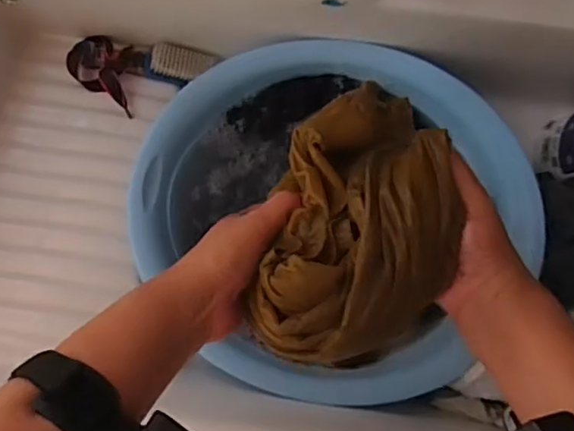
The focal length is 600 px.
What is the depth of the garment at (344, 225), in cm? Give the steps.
Edge pixels: (363, 82), (361, 365)
Physical size ≈ 18.9 cm
Apparent size = sqrt((363 - 361)^2 + (365 - 82)^2) = 283 px
Distance = focal length * physical size / apparent size = 600 * 18.9 / 283 = 40.1 cm
